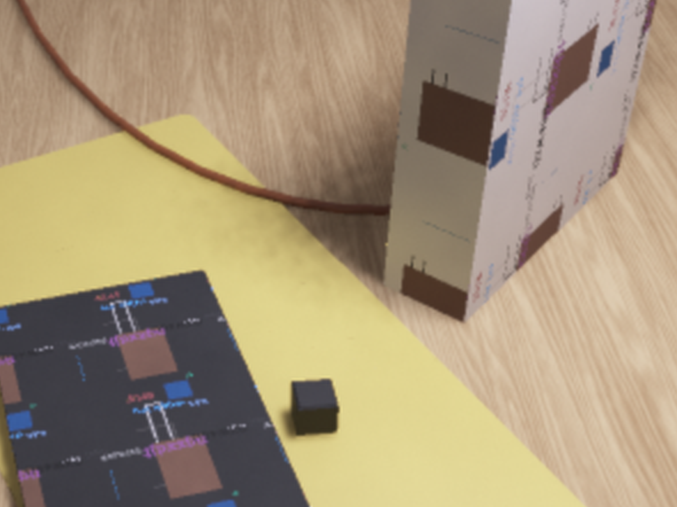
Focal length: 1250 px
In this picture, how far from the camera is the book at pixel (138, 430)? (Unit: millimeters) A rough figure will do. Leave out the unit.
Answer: 636
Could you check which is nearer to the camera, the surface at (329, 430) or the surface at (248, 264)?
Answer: surface at (329, 430)
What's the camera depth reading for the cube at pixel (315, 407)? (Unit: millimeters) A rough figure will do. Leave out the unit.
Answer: 647
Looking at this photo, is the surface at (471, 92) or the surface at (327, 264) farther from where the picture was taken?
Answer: surface at (327, 264)
